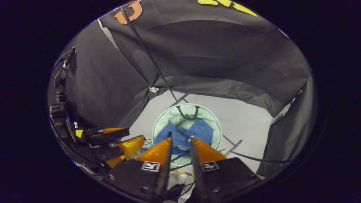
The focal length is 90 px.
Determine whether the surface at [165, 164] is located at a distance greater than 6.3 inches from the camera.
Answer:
no
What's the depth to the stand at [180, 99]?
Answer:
34.4 inches.
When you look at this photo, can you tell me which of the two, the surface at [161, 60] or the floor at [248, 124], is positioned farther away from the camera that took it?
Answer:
The surface at [161, 60], it's more distant.
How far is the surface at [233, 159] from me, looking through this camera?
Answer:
Around 2.6 inches.
